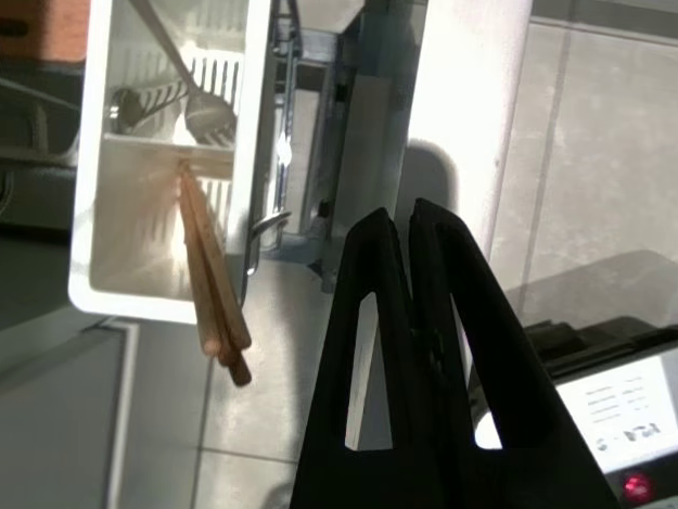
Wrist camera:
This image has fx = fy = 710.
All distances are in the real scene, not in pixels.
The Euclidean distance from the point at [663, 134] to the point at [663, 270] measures 17.5 centimetres.
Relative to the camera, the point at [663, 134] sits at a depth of 88.8 centimetres.
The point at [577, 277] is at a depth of 91.4 centimetres.
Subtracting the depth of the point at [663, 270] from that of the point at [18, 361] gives -57.4 centimetres.
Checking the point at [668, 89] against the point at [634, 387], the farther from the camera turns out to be the point at [668, 89].
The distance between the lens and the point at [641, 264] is 90.9 centimetres.
